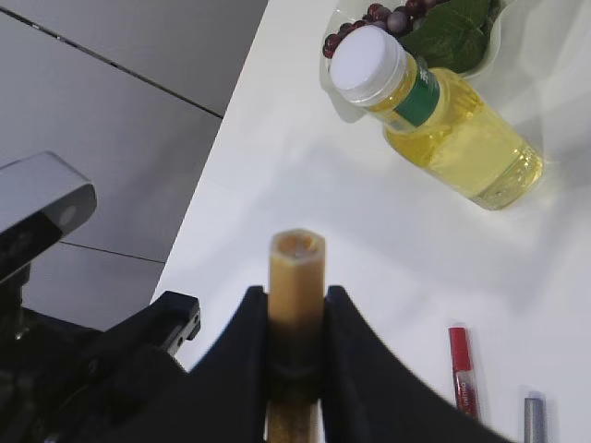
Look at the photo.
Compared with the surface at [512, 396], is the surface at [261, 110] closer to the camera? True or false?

False.

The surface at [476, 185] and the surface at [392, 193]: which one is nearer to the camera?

surface at [476, 185]

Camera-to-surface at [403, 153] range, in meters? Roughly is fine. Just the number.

0.31

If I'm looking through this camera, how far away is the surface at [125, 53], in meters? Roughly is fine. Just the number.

0.99

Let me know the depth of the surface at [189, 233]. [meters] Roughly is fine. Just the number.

0.72

